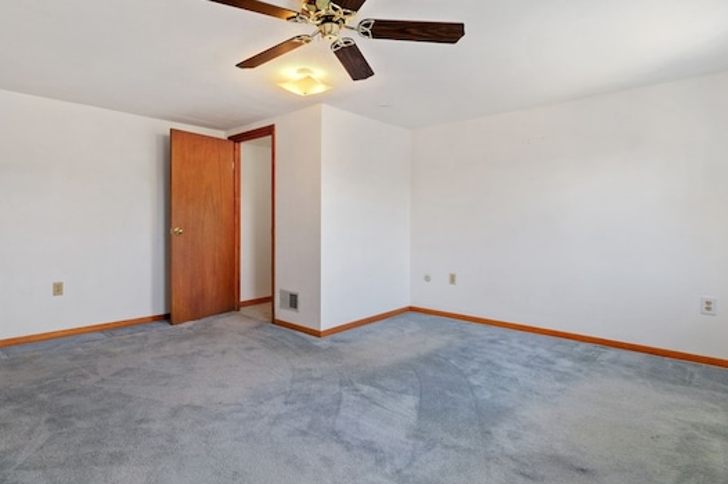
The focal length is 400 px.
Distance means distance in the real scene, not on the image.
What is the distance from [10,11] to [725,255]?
4.83 m

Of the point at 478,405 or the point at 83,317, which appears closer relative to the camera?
the point at 478,405

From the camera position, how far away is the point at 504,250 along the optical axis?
4142mm

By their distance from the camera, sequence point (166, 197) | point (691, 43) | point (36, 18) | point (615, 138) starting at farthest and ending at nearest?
point (166, 197)
point (615, 138)
point (691, 43)
point (36, 18)

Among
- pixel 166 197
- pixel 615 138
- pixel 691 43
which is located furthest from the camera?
pixel 166 197

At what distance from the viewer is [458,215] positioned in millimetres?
4437

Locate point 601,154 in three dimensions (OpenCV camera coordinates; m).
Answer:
(2.05, -0.77, 3.54)

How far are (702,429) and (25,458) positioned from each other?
10.8 ft

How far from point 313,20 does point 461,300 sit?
3.37 meters

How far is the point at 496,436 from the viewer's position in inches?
81.2

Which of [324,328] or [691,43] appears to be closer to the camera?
[691,43]

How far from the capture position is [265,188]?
210 inches

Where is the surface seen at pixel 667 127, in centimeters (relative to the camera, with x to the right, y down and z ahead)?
(239, -91, 324)

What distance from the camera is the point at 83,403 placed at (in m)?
2.27

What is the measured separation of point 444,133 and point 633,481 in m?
3.54

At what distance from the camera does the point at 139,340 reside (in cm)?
346

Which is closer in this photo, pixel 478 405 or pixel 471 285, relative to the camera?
pixel 478 405

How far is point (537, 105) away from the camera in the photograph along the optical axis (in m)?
3.79

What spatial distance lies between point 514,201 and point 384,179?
136 centimetres

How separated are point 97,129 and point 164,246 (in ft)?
4.38

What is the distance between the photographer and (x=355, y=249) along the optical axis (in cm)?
406

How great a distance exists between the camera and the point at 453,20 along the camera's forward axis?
6.92ft

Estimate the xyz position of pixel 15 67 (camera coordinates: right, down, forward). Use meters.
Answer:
(-2.46, -1.24, 2.65)
